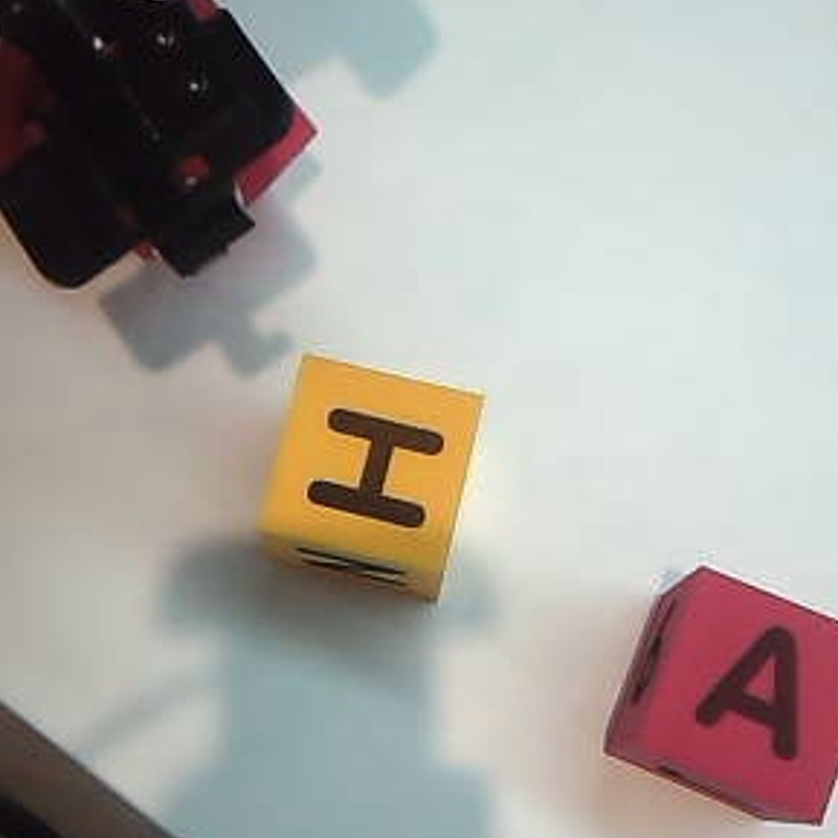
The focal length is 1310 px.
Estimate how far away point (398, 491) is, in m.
0.34
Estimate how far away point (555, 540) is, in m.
0.39
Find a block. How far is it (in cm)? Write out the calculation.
Location: (749, 682)
Endpoints: (706, 791), (784, 598)
Size in pixels = √((784 − 706)² + (791 − 598)²) = 208 px
Physical size ≈ 5.3 cm
Distance = focal length × physical size / size in pixels = 1310 × 5.3 / 208 = 33.4 cm
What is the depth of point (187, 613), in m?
0.39
